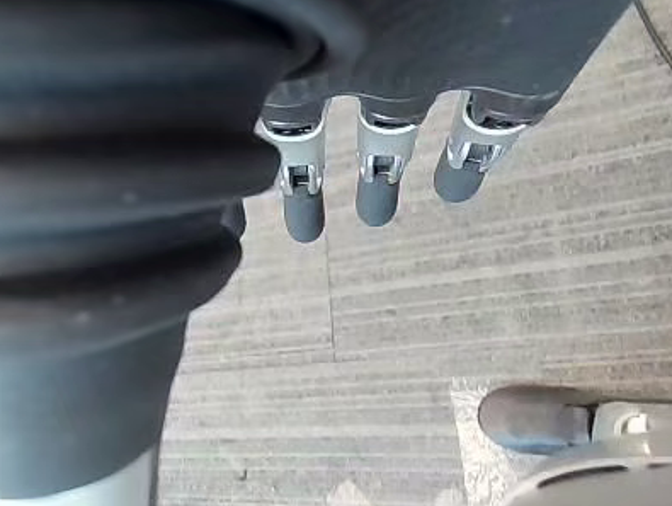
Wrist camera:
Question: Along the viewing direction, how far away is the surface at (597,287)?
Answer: 58.5 centimetres

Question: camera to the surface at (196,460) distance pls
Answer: 68.5 centimetres

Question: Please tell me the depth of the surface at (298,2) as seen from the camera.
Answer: 6.4 centimetres

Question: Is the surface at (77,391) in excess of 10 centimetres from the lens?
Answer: no

